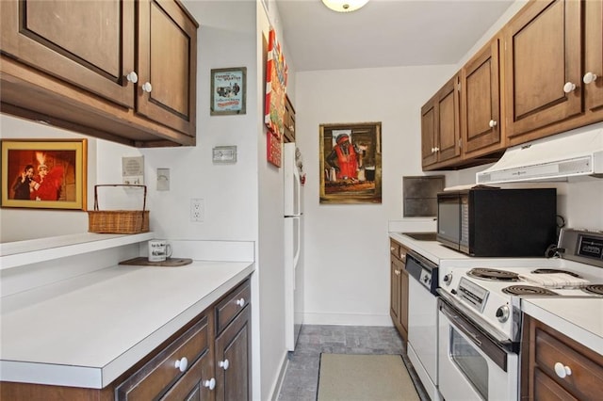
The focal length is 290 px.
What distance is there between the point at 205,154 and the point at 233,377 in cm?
107

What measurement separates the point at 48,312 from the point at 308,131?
8.74 ft

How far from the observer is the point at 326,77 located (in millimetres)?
3133

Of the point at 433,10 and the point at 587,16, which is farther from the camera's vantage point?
the point at 433,10

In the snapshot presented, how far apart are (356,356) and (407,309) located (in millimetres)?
581

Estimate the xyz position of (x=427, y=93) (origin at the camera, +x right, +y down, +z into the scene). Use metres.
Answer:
(1.30, -1.10, 3.04)

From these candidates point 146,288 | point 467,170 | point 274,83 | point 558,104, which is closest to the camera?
point 146,288

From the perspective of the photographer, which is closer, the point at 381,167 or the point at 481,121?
the point at 481,121

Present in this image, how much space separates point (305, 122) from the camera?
3.15m

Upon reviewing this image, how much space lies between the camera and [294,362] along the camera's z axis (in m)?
2.34

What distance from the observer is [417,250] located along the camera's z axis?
6.81ft

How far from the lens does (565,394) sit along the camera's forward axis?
0.87 m

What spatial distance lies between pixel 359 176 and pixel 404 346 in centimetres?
163

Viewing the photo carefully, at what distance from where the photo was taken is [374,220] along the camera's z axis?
10.1 ft

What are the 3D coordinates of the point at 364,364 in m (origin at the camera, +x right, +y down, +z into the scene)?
(0.49, 1.29, 2.30)

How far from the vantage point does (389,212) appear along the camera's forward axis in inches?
120

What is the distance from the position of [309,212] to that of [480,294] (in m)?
2.05

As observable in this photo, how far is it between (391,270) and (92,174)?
8.48 feet

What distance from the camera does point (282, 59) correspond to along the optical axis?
6.62 ft

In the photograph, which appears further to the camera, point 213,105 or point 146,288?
point 213,105

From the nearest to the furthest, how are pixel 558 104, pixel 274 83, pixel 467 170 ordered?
1. pixel 558 104
2. pixel 274 83
3. pixel 467 170

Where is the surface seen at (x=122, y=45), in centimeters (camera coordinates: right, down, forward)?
(-64, -56, 106)

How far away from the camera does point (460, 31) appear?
2449 mm
